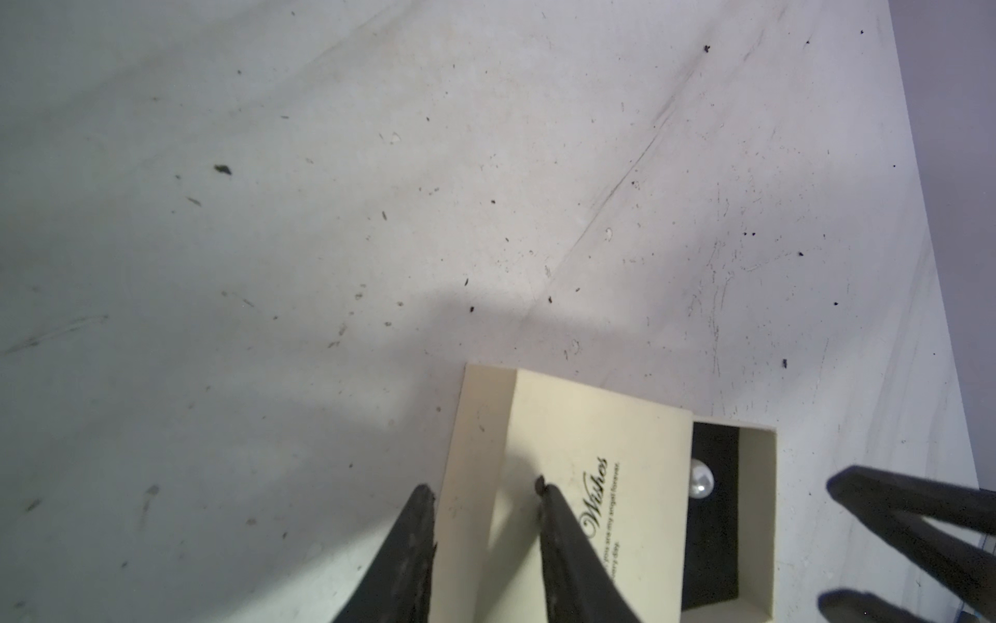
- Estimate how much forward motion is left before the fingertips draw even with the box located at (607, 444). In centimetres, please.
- Estimated 1.6 cm.
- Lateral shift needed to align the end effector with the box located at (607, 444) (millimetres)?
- Close to 36 mm right.
